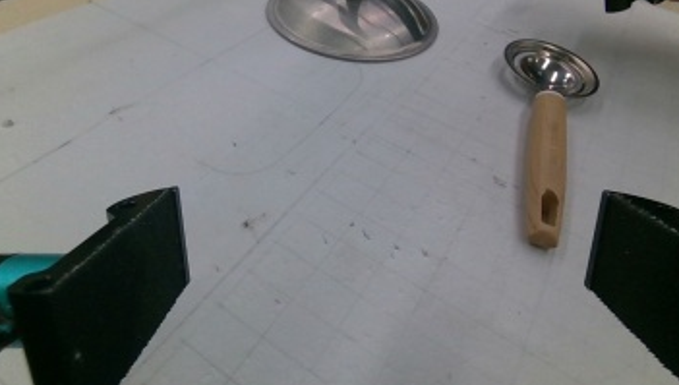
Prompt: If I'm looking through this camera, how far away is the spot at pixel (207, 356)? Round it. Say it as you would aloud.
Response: Sixteen centimetres.

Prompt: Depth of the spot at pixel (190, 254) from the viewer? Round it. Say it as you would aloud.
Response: Nineteen centimetres.

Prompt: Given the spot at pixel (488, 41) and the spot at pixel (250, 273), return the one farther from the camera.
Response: The spot at pixel (488, 41).

